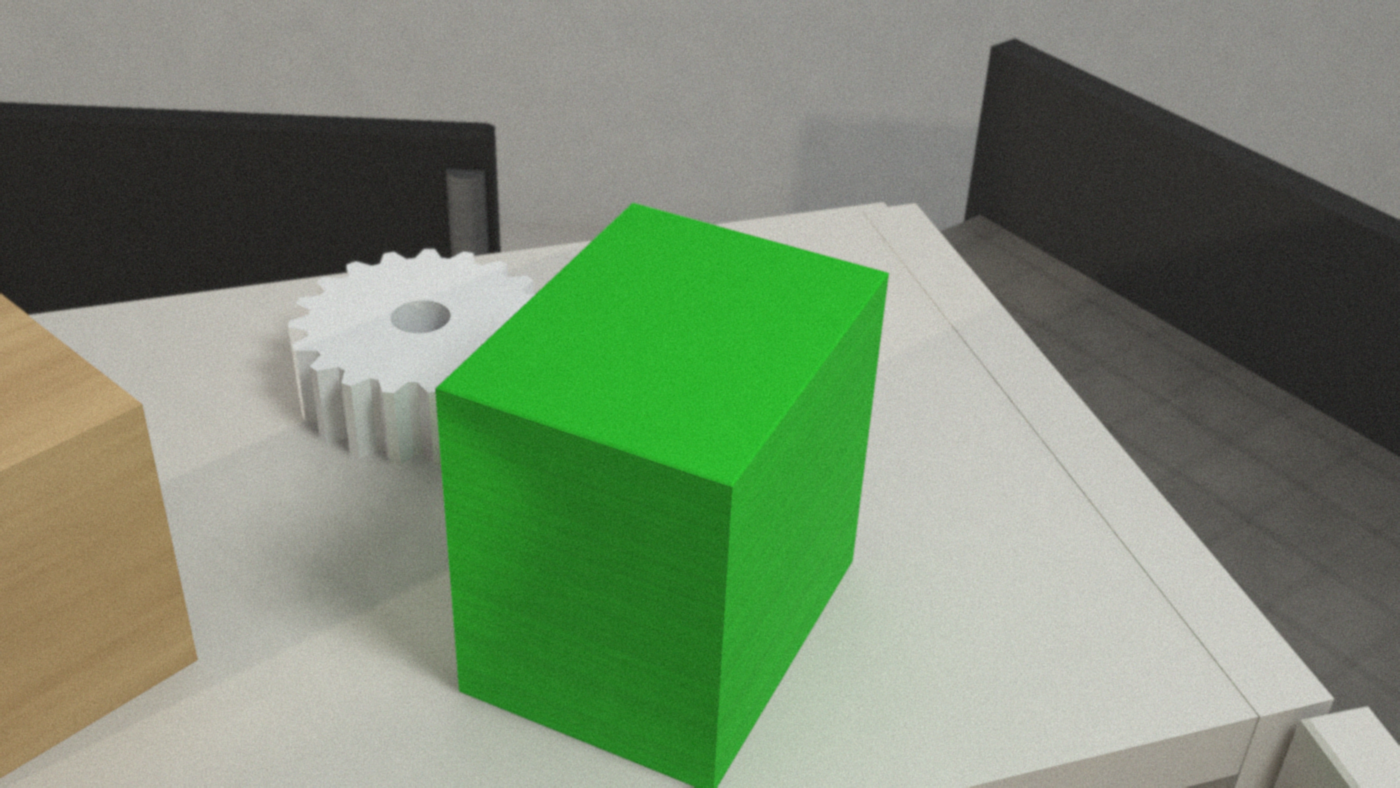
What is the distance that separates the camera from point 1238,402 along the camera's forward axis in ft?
2.643

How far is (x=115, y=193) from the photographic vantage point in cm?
116.5

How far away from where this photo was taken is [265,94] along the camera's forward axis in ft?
8.408

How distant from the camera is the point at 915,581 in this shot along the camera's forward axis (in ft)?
1.013

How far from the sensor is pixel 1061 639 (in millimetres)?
297

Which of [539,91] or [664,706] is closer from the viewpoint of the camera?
[664,706]

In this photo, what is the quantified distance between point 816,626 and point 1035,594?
44mm

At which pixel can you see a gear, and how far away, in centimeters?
(394, 346), 33.3 centimeters

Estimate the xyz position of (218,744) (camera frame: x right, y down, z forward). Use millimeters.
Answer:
(-82, 60, 270)

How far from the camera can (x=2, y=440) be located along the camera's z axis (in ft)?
0.795

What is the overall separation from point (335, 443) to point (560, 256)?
0.292 ft

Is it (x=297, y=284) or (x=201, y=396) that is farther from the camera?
(x=297, y=284)

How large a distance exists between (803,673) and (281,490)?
0.377 ft

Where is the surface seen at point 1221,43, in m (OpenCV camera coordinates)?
(0.815, -0.548, 2.472)

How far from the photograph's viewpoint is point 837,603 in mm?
303

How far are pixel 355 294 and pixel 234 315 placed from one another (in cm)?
4.3

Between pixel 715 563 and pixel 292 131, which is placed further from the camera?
pixel 292 131

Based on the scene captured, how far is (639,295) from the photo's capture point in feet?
0.864
